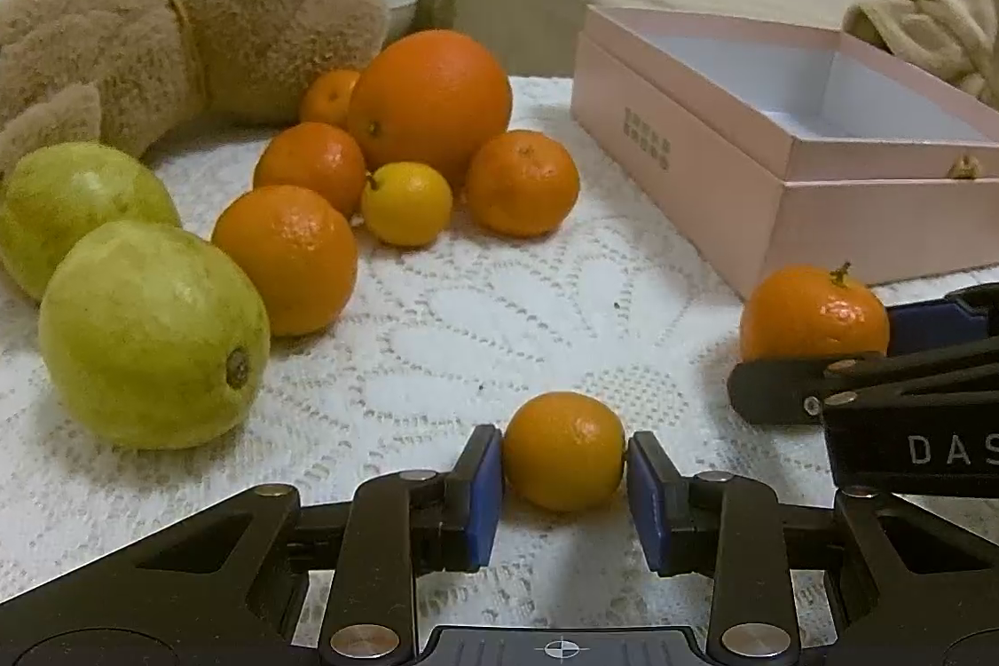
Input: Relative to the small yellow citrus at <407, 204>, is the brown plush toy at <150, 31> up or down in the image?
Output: Up
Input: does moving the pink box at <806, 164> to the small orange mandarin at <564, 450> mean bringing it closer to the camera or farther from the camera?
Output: Closer
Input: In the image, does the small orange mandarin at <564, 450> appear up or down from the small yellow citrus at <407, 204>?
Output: Down
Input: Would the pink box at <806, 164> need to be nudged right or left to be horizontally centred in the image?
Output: Left
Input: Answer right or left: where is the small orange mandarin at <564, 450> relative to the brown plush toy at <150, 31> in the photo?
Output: Right
